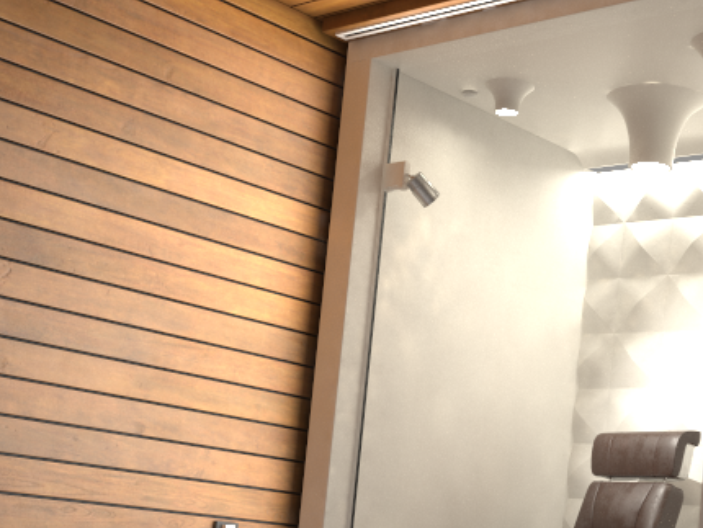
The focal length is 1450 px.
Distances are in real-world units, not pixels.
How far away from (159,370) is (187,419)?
9.1 inches

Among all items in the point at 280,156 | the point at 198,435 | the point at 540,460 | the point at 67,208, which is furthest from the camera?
the point at 540,460

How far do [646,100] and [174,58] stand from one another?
1.98 meters

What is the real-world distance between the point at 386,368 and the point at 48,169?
172 centimetres

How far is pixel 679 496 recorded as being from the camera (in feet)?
20.1

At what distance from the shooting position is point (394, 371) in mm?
6195

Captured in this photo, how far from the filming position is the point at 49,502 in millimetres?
5105

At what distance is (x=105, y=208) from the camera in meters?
5.40

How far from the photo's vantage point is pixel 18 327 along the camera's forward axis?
5.08m

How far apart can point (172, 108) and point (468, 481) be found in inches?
84.9

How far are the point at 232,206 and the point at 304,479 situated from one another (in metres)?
1.15

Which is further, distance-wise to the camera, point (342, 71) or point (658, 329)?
point (658, 329)

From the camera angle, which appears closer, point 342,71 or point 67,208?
point 67,208

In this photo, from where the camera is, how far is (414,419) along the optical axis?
20.6 ft

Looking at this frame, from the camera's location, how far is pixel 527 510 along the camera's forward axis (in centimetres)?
681

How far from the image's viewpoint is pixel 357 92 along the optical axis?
622 cm

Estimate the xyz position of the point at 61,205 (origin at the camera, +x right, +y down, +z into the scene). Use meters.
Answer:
(-1.03, -0.20, 5.25)

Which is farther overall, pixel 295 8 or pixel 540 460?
pixel 540 460

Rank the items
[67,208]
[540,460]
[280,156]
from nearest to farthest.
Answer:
1. [67,208]
2. [280,156]
3. [540,460]

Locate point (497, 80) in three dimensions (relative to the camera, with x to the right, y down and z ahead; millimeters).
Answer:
(620, -764, 6286)

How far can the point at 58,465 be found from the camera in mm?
5146

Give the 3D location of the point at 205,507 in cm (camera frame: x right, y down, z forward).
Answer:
(-58, 95, 562)

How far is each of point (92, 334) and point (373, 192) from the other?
1.46 meters
